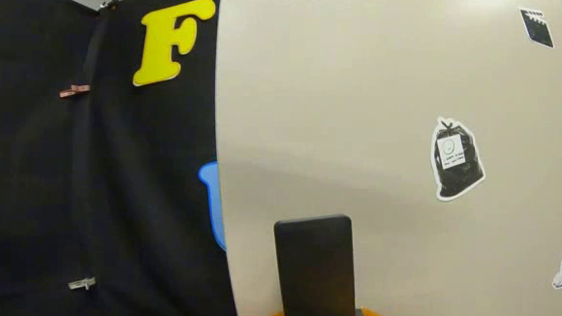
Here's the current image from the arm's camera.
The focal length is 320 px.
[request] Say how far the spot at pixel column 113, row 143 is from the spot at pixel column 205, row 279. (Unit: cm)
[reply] ~52.5 cm
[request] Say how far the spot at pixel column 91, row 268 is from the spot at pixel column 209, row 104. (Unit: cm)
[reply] ~68.9 cm
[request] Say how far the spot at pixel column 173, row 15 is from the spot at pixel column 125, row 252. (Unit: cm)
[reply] ~83.9 cm
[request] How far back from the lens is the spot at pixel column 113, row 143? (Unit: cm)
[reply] Approximately 87.1 cm.
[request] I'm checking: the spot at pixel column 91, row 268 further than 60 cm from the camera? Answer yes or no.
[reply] Yes.
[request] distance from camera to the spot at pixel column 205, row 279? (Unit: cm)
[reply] Depth: 78.7 cm.
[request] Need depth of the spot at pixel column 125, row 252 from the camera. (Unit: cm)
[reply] Its depth is about 83.7 cm.
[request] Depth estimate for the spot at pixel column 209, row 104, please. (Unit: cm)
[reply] Depth: 82.6 cm.
